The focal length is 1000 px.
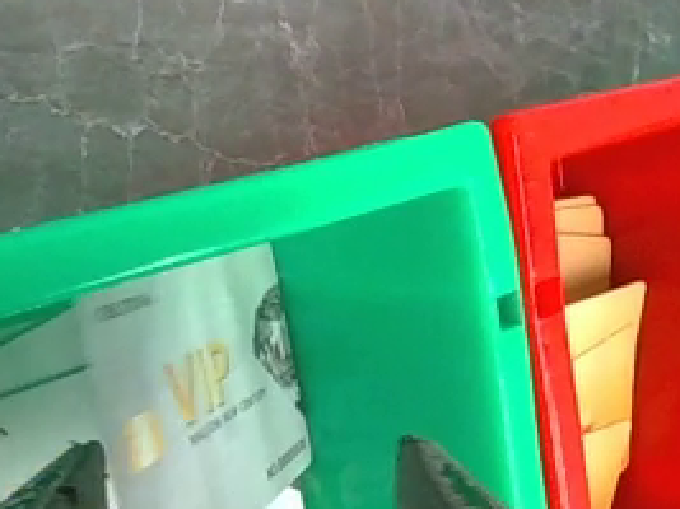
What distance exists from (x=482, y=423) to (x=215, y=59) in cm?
10.8

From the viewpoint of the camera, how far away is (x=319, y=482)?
23.4cm

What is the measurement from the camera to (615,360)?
296mm

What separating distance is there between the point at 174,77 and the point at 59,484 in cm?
13.1

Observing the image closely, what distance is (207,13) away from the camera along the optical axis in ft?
0.780

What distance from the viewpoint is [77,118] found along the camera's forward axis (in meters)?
0.216

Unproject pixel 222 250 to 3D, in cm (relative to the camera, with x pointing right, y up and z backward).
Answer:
(-1.8, 0.0, -14.9)

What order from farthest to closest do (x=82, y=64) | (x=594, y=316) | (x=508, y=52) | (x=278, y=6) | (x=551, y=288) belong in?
(x=508, y=52), (x=594, y=316), (x=278, y=6), (x=82, y=64), (x=551, y=288)

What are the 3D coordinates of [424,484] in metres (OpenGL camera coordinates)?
(0.011, -0.030, -0.127)

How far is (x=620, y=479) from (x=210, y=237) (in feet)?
0.719

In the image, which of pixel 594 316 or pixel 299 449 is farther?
pixel 594 316

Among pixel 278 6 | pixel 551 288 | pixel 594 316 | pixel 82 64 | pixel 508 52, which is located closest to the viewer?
pixel 551 288

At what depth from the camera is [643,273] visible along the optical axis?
301 mm

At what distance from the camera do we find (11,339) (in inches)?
7.22

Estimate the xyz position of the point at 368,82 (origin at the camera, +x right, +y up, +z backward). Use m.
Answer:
(0.007, 0.045, -0.270)

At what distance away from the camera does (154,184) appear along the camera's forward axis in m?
0.228

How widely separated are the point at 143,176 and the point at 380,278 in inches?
2.48

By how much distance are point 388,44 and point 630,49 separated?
107 mm

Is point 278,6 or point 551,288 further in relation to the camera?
point 278,6

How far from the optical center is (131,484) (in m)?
0.199

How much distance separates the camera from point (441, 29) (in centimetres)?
28.6

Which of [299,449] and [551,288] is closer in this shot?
[551,288]

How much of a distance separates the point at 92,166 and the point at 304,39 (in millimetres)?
68
